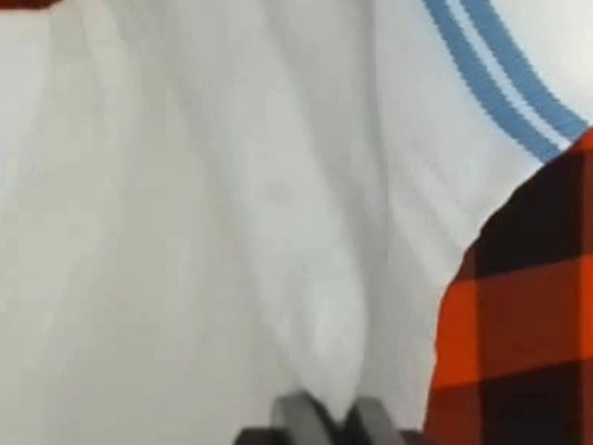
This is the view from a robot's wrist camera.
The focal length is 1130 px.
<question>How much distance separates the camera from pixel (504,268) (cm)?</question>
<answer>From the lens, pixel (504,268) is about 44.4 cm away.</answer>
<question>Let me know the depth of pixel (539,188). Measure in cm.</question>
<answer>The distance between the lens and pixel (539,188) is 43.9 cm.</answer>
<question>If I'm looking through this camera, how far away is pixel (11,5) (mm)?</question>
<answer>In camera coordinates, pixel (11,5) has a depth of 390 mm.</answer>
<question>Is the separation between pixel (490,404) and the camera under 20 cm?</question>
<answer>No</answer>
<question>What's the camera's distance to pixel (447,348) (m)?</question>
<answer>From where the picture was taken, pixel (447,348) is about 0.448 m away.</answer>
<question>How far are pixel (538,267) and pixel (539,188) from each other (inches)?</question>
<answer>The real-world distance between pixel (538,267) and pixel (539,188) is approximately 1.2 in.</answer>
